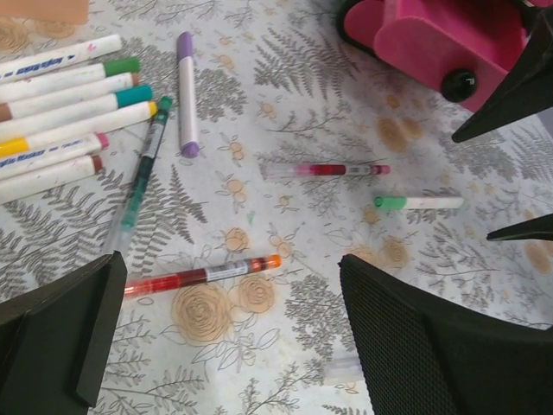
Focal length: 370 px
1. Seen through the back of a slide of this image, which side holds the blue cap near [138, 94], left or right?
A: right
B: left
A
2. To nudge the blue cap near [138, 94] with the gripper, which way should the gripper head, right or left, from the camera's view?
A: right
B: left
B
